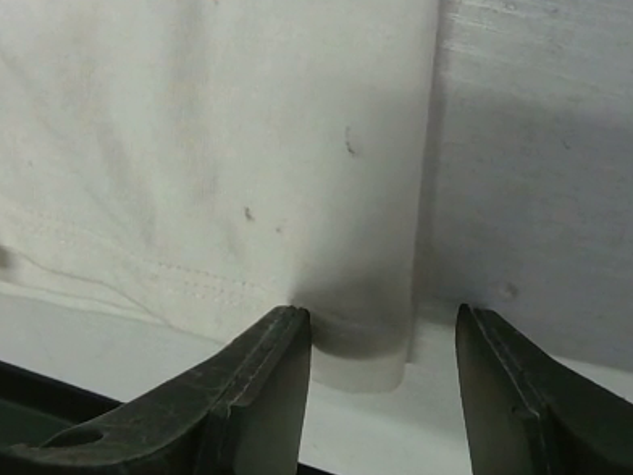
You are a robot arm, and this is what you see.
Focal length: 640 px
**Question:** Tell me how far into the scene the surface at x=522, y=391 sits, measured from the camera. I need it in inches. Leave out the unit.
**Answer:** 3.4

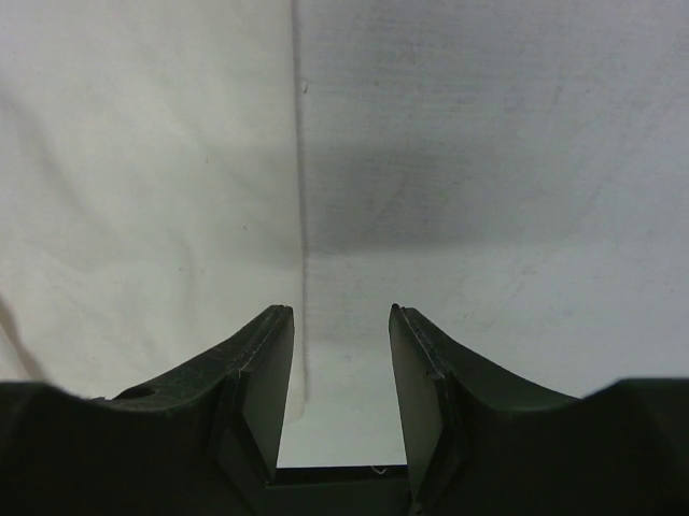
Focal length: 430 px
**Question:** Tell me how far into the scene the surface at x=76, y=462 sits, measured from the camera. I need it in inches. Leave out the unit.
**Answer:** 1.5

